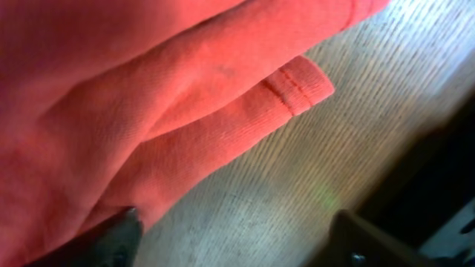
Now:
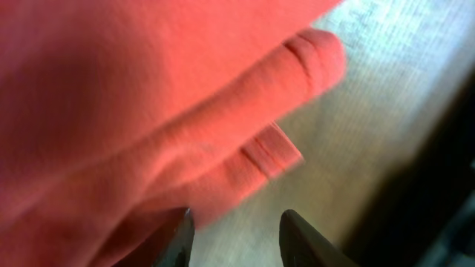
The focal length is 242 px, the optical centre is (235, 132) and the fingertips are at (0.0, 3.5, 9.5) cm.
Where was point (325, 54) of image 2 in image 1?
out of view
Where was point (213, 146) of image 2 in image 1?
[235, 70]
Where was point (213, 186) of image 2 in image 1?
[228, 121]
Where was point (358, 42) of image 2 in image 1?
out of view
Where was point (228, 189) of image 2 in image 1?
[246, 125]
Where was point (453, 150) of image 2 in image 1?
out of view
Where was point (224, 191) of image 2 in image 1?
[241, 128]
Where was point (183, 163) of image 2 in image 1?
[200, 91]
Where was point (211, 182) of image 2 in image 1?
[226, 116]
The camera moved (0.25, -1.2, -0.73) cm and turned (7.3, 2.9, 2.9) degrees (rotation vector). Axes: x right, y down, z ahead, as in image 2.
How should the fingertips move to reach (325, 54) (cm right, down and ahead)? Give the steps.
Same point in image 1: out of view, so can't triangulate
Estimated depth ≈ 8.1 cm
Right of the camera = (x - centre x) · depth / focal length = (325 - 235) · 8.1 / 242 = 3.0 cm
Down from the camera = (y - centre y) · depth / focal length = (54 - 132) · 8.1 / 242 = -2.6 cm
From the fingertips = (right, down, depth) - fingertips = (3.0, -2.6, 8.1) - (0.0, 3.5, 9.5) = (3.0, -6.1, -1.4) cm
Would the fingertips close on that exact spot? no
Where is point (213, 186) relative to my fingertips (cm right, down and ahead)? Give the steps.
Same point in image 1: (228, 121)
Lens distortion: small
Corrected for the turn = (228, 121) rotated by (-7.3, -2.9, -2.9) degrees = (216, 153)
Disparity in y = 153 - 186 = -33 px
Pixels from centre = 153 - 132 = 21 px
Depth = (focal length · move down - pixels from centre · move ahead) / disparity = (242 · (-1.2) - 21 · (-0.73)) / (-33) = (-290.4 - (-15.33)) / (-33) = -275.07 / (-33) = 8.3 cm
Right of the camera = (x - centre x) · depth / focal length = (213 - 235) · 8.3 / 242 = -0.8 cm
Down from the camera = (y - centre y) · depth / focal length = (186 - 132) · 8.3 / 242 = 1.9 cm
From the fingertips = (right, down, depth) - fingertips = (-0.8, 1.9, 8.3) - (0.0, 3.5, 9.5) = (-0.8, -1.6, -1.2) cm
Would the fingertips close on that exact spot? no
